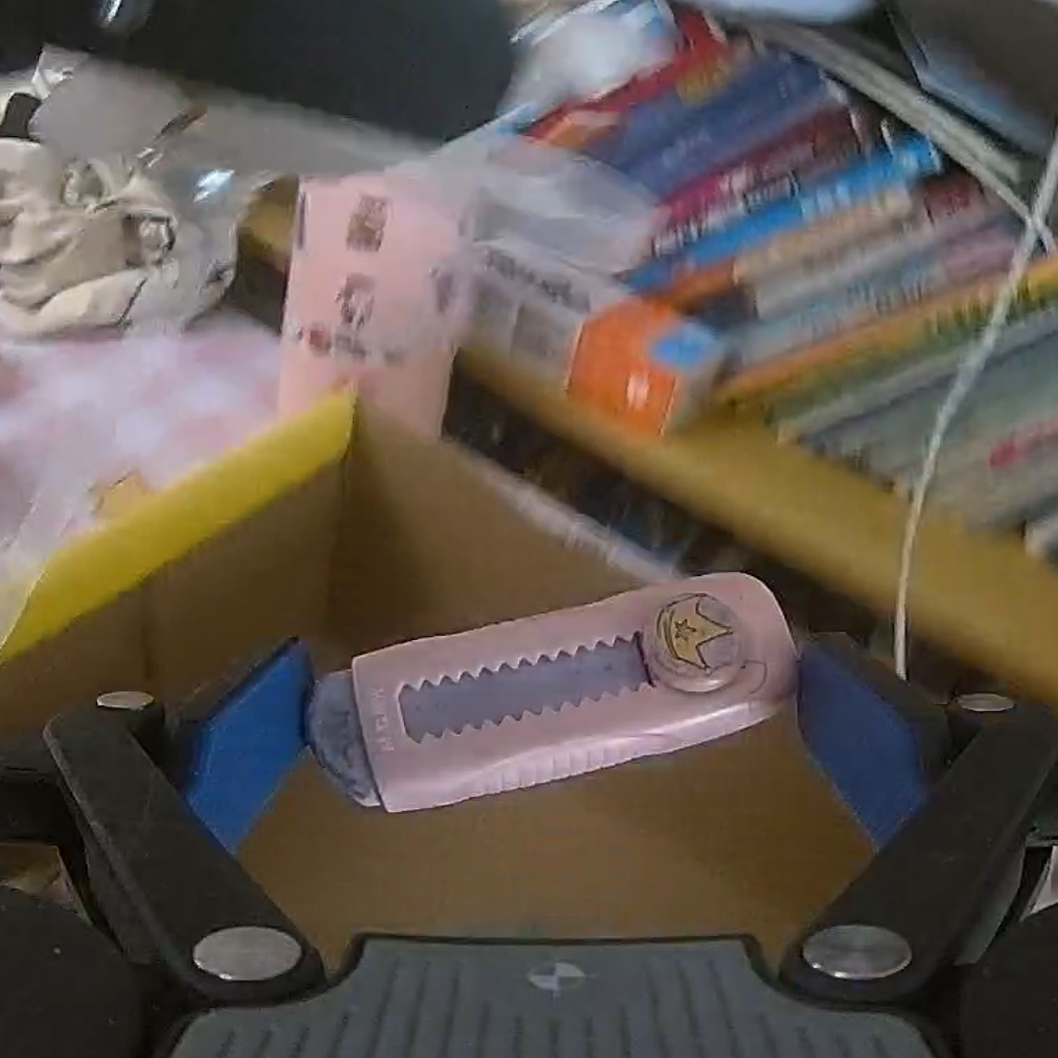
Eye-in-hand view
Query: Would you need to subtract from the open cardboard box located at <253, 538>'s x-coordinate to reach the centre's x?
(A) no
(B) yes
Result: A
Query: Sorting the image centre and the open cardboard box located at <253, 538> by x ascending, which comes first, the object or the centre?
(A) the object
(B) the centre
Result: A
